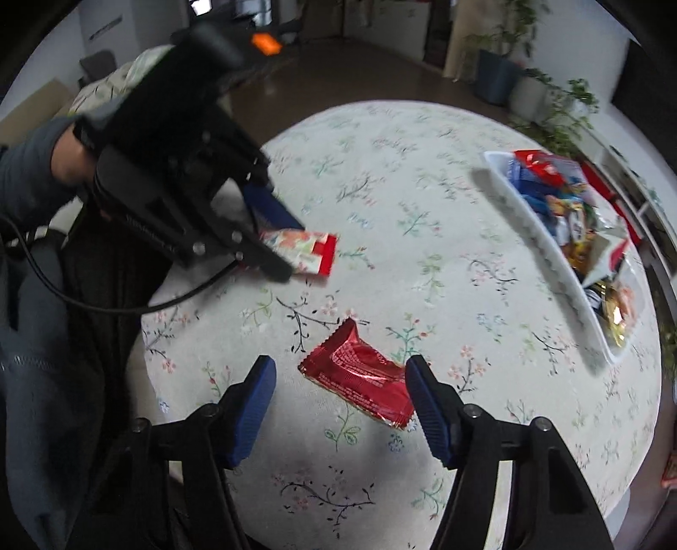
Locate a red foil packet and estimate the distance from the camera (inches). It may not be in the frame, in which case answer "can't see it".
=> (360, 377), 5.4 inches
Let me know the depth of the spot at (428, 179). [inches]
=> 9.8 inches from the camera.
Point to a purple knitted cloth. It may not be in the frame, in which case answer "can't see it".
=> can't see it
